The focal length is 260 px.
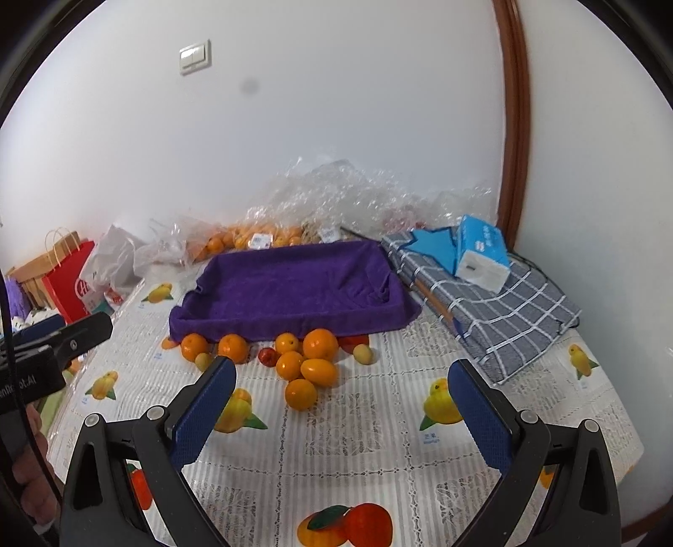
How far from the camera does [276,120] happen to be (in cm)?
50.4

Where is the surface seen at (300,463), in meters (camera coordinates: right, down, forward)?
(-0.039, 0.171, 0.207)

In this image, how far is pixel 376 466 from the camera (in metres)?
0.202

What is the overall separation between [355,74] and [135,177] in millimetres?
665

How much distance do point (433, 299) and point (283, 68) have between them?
0.588 m

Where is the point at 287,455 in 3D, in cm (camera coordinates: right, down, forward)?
(-5.4, 16.7, 21.4)

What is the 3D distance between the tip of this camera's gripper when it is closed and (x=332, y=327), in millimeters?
212

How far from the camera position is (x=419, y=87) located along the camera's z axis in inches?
18.11

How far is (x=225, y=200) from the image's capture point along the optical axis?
0.604 metres

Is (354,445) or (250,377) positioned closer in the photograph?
(354,445)

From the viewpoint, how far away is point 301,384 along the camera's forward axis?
0.852 feet

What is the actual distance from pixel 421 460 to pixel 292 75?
0.719 m

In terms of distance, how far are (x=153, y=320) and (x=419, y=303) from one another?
474mm

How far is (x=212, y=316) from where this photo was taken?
38.7cm

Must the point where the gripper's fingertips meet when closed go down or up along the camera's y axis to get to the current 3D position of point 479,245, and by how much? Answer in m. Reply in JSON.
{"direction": "up", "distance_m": 0.103}

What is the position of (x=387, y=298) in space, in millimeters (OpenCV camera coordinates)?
(70, 18, 390)

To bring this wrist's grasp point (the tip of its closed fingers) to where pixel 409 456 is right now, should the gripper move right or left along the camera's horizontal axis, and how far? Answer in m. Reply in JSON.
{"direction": "right", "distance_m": 0.065}

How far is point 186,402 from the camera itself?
0.233ft

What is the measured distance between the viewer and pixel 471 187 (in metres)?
0.597

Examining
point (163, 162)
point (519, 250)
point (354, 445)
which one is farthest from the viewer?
point (519, 250)

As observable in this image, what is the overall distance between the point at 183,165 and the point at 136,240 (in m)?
0.326

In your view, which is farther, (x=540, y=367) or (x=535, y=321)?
(x=535, y=321)

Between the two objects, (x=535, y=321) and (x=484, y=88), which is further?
(x=484, y=88)

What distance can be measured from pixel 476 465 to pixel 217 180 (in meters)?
0.747

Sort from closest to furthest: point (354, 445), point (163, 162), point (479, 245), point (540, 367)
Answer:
point (354, 445) → point (540, 367) → point (479, 245) → point (163, 162)

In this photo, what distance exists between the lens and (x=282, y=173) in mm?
576

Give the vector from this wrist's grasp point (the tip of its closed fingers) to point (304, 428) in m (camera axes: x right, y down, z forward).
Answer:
(-0.040, 0.111, 0.111)
